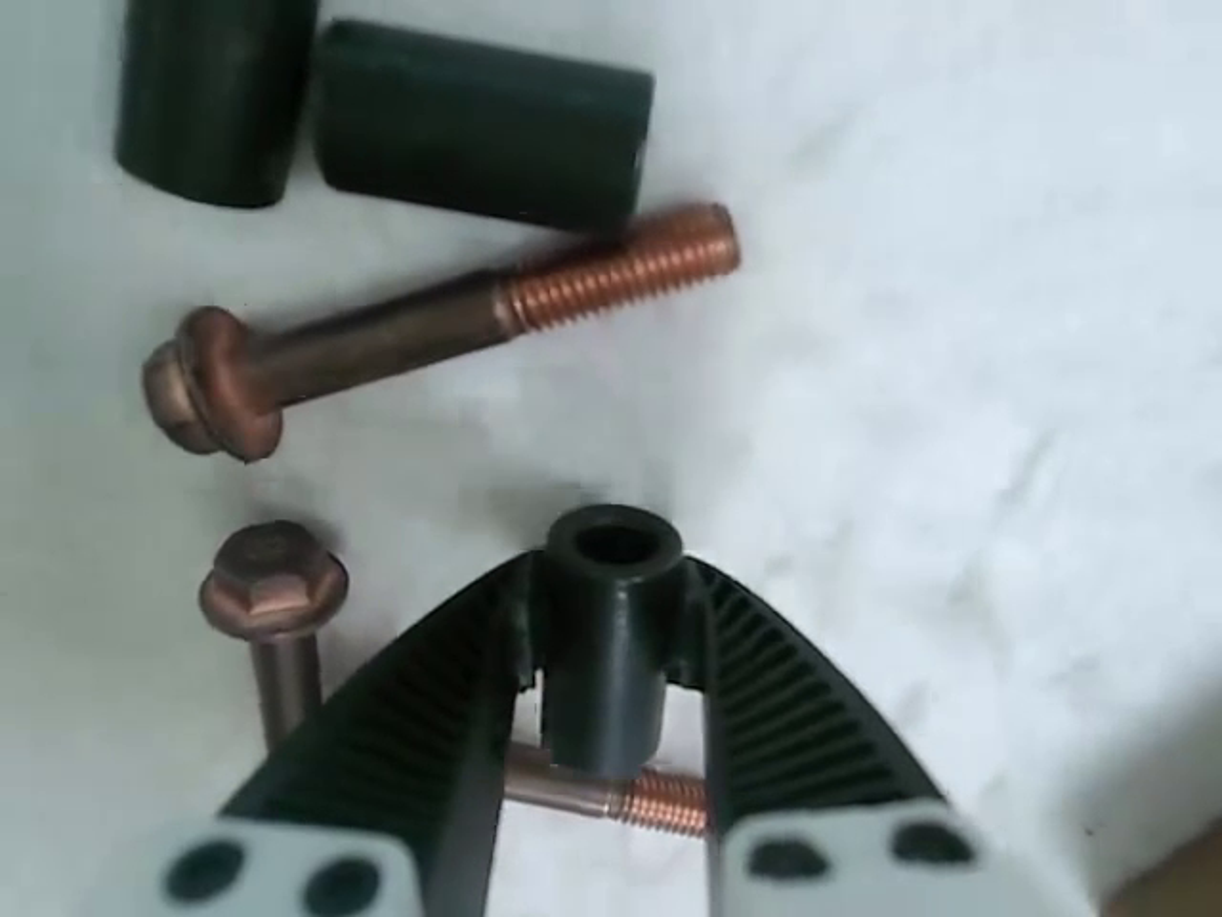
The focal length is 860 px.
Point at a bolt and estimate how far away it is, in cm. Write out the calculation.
Location: (442, 325)
Opposite edges: (148, 401), (723, 276)
Size in pixels = √((723 − 148)² + (401 − 276)²) = 588 px
Actual size ≈ 7.8 cm
Depth = focal length × actual size / size in pixels = 860 × 7.8 / 588 = 11.4 cm
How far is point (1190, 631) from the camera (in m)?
0.136
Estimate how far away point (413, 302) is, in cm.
11.3
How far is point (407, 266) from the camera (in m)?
0.113
